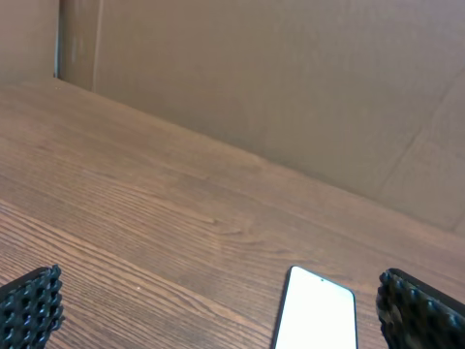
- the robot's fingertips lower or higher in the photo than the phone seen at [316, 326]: Higher.
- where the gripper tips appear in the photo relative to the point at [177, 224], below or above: Below.
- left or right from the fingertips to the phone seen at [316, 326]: Right.
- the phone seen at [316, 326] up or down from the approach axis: Down.
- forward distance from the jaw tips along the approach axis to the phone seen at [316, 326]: 13 cm.
